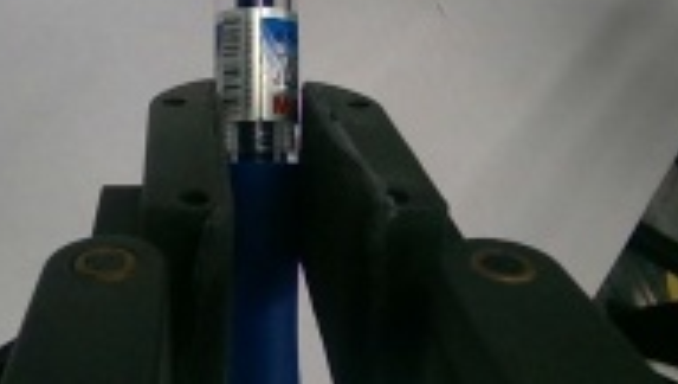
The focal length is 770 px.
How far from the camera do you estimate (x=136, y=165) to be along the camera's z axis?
18.3 cm

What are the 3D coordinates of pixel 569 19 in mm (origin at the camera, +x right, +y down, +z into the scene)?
(88, -67, 314)

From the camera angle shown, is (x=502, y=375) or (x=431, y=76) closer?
(x=502, y=375)

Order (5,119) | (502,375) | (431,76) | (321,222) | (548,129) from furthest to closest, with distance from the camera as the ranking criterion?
(548,129) > (431,76) > (5,119) > (321,222) > (502,375)

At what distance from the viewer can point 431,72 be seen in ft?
0.847

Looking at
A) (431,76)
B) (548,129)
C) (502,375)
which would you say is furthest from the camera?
(548,129)

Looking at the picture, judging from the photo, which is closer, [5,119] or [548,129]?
[5,119]

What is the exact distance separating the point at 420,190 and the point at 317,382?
14.1cm

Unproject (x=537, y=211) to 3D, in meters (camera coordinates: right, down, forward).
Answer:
(0.068, 0.006, 0.287)

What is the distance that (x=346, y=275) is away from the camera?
0.288ft

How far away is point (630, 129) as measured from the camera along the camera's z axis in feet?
1.095

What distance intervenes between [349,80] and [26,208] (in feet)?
0.350

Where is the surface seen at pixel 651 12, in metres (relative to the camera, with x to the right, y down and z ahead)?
(0.133, -0.079, 0.357)

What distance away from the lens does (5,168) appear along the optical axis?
16.1cm

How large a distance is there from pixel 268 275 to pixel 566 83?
0.774 feet

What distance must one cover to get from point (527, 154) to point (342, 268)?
210 millimetres

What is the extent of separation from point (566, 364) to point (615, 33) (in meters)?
0.297

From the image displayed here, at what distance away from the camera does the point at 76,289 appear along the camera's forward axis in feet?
0.219

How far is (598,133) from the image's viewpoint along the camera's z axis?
1.044ft

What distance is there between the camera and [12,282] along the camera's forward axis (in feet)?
0.528

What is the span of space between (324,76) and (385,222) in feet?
0.497

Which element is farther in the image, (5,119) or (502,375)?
(5,119)

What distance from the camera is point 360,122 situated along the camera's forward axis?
0.313 ft
